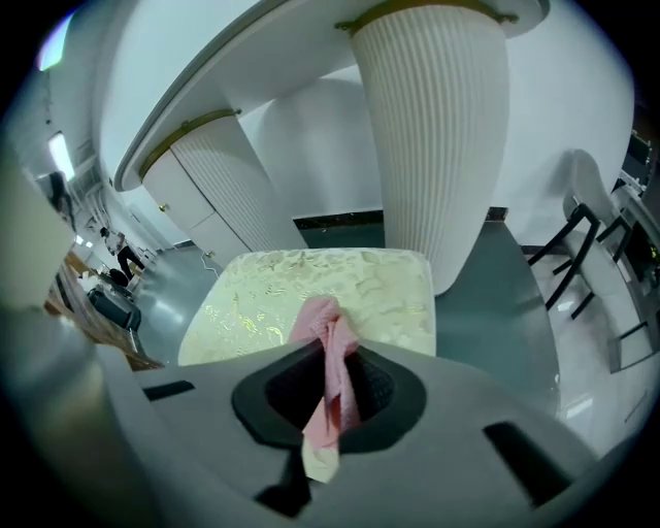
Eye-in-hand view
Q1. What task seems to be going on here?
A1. Wiping a wet surface

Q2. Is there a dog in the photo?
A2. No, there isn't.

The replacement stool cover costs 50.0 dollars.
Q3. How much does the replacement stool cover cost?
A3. The replacement stool cover costs 50.0 dollars.

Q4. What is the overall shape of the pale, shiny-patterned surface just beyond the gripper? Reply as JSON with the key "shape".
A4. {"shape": "rounded rectangle"}

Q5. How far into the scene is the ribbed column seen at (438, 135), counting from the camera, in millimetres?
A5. 166 millimetres

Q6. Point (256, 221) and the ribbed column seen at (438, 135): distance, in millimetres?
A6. 545 millimetres

